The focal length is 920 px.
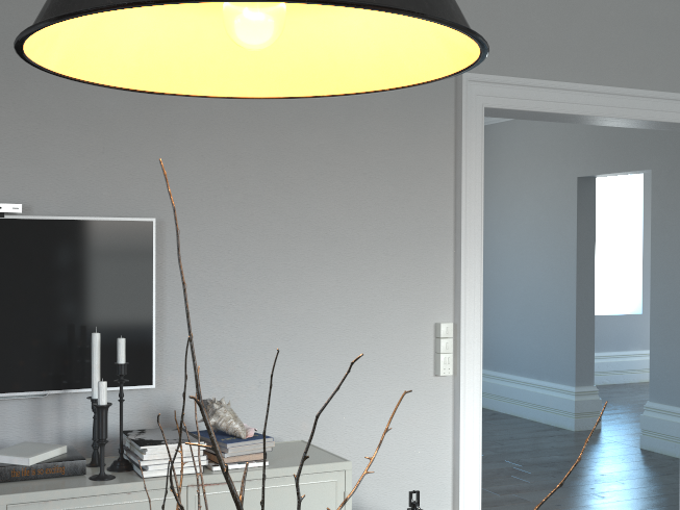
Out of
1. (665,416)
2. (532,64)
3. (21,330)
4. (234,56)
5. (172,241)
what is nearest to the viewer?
(234,56)

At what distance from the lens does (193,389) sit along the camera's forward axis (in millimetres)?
3368

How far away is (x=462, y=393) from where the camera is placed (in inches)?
153

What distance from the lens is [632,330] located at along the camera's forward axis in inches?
420

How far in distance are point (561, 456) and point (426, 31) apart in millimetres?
6055

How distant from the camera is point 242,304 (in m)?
3.46

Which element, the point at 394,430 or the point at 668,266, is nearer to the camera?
the point at 394,430

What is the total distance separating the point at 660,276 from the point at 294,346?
4225mm

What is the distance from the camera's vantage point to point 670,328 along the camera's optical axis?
6.87 metres

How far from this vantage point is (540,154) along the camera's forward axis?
26.6 ft

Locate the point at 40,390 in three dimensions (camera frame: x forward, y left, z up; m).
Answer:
(3.07, 1.02, -0.46)

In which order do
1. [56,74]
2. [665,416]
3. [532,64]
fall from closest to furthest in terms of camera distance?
[56,74] < [532,64] < [665,416]

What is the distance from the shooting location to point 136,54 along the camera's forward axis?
116cm

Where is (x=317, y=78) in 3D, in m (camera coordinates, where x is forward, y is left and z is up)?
(1.23, 0.03, 0.23)

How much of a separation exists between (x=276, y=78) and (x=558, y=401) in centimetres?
702

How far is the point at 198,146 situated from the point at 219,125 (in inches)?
4.5

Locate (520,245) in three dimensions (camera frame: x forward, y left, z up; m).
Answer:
(8.36, -1.59, 0.09)

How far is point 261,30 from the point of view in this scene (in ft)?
3.22

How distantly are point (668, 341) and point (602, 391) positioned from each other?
10.3 feet

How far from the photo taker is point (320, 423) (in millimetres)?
3614

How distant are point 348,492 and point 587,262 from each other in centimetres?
516

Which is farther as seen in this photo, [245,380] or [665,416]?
[665,416]
